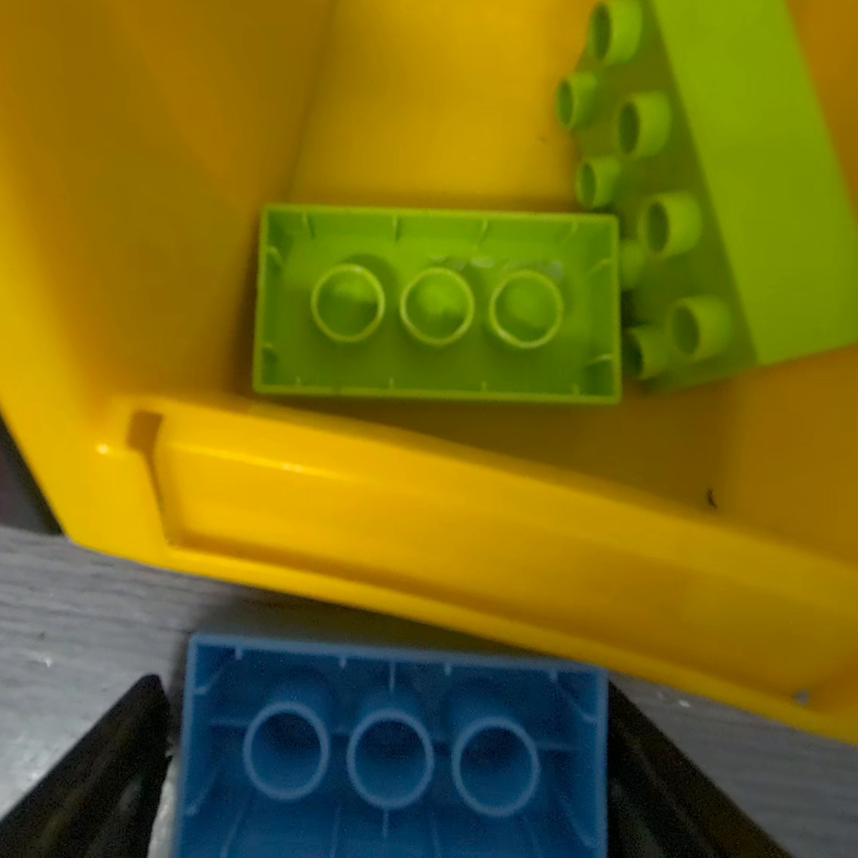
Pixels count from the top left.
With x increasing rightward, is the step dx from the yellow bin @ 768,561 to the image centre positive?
no
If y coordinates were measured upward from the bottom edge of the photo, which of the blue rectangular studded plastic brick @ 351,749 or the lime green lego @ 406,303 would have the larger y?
the lime green lego
